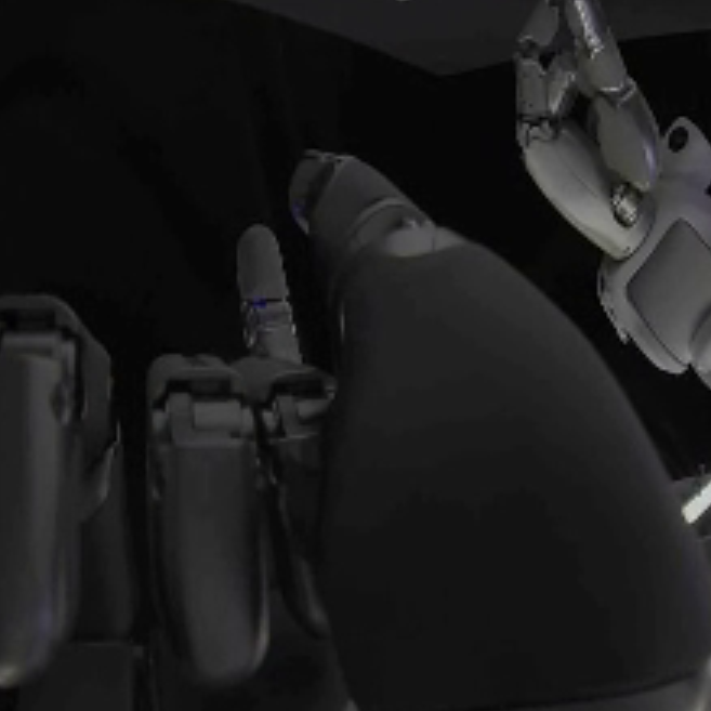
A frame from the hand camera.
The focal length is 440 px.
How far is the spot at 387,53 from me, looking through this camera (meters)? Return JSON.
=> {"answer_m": 0.610}
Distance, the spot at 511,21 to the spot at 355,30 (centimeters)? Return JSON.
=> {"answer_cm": 21.9}
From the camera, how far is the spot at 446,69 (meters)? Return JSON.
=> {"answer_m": 0.756}
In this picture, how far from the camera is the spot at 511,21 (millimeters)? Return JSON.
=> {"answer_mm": 497}
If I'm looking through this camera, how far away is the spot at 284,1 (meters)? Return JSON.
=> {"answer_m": 0.360}
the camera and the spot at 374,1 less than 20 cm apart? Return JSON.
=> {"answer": false}
